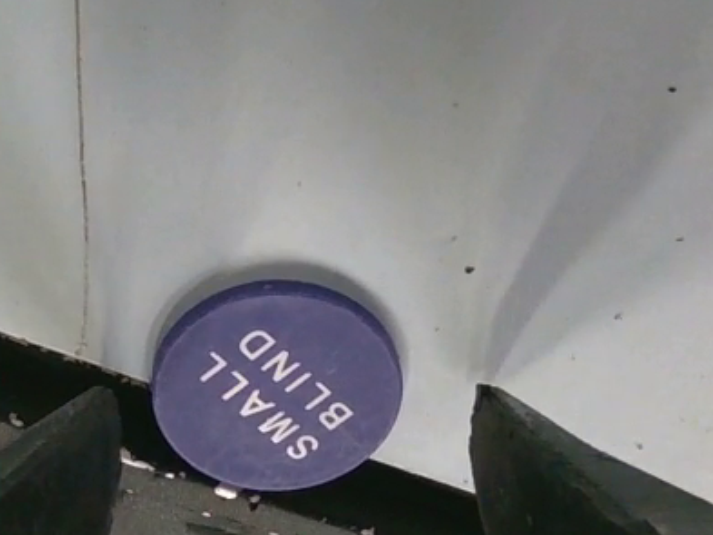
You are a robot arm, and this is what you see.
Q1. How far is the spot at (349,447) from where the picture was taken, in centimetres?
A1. About 15.5 centimetres.

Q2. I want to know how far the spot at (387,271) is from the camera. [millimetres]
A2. About 141 millimetres.

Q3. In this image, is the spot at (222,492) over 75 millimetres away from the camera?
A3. Yes.

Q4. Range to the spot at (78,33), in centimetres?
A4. About 11.6 centimetres.

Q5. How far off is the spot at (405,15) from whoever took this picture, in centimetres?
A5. About 12.1 centimetres.

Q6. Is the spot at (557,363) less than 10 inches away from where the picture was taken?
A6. Yes.

